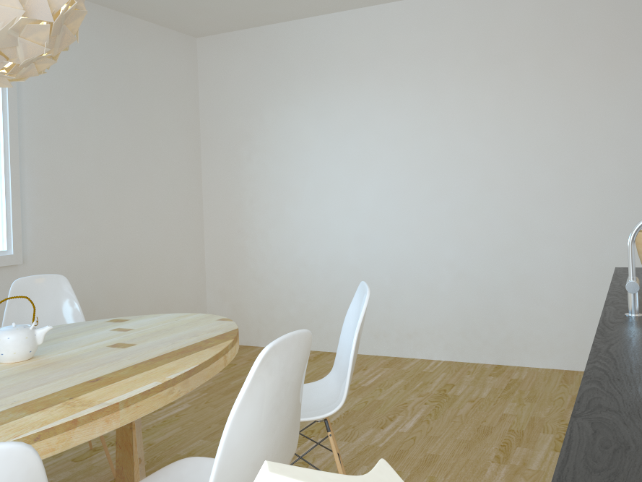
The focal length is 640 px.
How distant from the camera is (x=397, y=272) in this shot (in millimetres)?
4898

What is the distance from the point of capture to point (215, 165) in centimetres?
558

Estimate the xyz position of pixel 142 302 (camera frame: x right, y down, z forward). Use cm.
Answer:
(-138, 47, 499)

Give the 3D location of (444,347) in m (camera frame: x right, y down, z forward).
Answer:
(0.91, 0.78, 4.78)

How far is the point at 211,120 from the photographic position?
556cm

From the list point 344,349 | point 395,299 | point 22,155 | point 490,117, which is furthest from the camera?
point 395,299

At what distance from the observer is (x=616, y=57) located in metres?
4.10

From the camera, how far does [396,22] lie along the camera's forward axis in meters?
4.74

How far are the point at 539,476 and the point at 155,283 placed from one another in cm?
329

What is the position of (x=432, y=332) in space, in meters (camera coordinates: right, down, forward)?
(0.83, 0.67, 4.81)

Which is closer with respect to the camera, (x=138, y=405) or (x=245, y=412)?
(x=245, y=412)

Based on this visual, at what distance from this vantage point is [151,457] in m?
3.20

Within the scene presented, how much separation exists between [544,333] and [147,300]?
2951 mm

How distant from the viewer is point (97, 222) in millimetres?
4568

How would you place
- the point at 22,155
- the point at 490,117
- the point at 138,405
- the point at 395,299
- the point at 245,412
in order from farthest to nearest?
1. the point at 395,299
2. the point at 490,117
3. the point at 22,155
4. the point at 138,405
5. the point at 245,412

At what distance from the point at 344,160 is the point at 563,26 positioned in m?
1.85

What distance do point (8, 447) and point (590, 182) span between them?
405 centimetres

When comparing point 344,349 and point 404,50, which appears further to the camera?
point 404,50

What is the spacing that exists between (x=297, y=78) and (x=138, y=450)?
3433 millimetres

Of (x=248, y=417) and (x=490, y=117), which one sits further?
(x=490, y=117)

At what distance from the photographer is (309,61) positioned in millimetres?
5092

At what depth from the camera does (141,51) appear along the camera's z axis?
495cm

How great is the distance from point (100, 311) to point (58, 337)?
2.17 m
